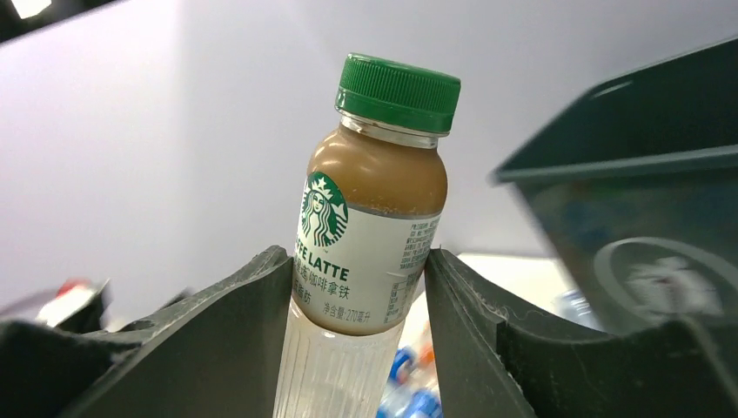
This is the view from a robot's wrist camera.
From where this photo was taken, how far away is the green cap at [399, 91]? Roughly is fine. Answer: 99mm
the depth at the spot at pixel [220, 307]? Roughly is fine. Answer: 85mm
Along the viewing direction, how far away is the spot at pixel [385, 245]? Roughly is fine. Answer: 111mm
